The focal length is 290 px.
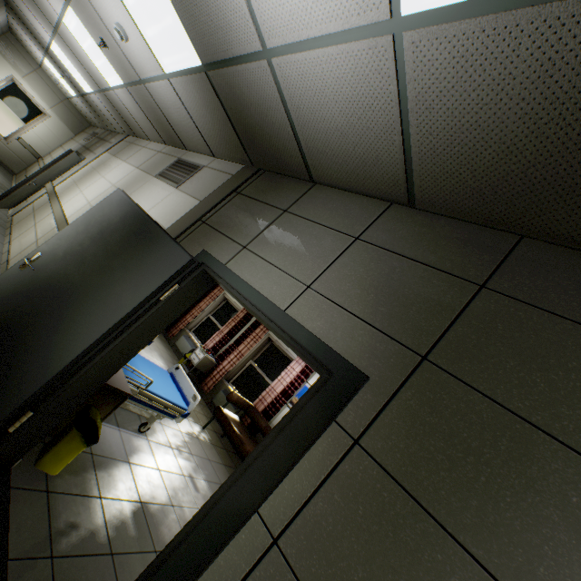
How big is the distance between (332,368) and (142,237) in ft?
7.11

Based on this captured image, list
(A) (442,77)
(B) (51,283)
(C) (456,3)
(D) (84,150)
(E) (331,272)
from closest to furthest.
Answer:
(C) (456,3) → (A) (442,77) → (E) (331,272) → (B) (51,283) → (D) (84,150)

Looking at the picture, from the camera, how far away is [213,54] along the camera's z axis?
7.68 feet

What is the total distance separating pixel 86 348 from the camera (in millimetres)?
2213

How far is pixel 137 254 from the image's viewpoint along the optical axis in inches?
101

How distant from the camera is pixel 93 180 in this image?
584cm

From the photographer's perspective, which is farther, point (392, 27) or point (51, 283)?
point (51, 283)

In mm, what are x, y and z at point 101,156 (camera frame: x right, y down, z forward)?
(-4541, -3212, 6969)

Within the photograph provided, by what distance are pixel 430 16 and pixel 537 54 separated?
17.1 inches

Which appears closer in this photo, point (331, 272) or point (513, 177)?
point (513, 177)

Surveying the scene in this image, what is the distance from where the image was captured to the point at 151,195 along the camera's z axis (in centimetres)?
404

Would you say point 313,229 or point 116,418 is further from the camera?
point 116,418

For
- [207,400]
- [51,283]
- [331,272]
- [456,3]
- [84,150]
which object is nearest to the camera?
[456,3]

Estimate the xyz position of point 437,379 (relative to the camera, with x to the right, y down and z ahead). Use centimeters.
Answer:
(64, 39, 128)

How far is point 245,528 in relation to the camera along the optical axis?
1.20 m

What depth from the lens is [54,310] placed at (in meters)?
2.45

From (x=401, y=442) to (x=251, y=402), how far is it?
19.8 feet

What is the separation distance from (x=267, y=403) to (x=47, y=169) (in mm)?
7000

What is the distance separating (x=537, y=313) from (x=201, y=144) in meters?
4.15

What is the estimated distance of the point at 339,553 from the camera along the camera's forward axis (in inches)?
41.2

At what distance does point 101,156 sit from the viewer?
6969mm

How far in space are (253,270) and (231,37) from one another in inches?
64.8

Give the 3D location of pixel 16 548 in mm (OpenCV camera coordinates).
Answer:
(-1722, 1625, 1828)
